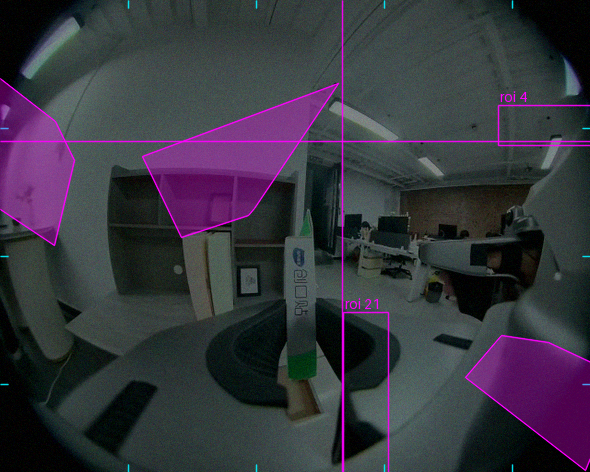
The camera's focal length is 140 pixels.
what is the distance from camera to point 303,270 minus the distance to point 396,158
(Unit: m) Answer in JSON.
{"value_m": -2.65}
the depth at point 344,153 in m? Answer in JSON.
{"value_m": 3.08}
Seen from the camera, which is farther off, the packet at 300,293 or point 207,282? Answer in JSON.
{"value": "point 207,282"}
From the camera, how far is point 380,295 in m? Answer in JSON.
{"value_m": 1.94}
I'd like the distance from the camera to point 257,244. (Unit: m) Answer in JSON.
{"value_m": 0.56}
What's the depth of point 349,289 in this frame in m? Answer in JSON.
{"value_m": 2.20}
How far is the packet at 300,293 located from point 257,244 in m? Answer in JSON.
{"value_m": 0.48}
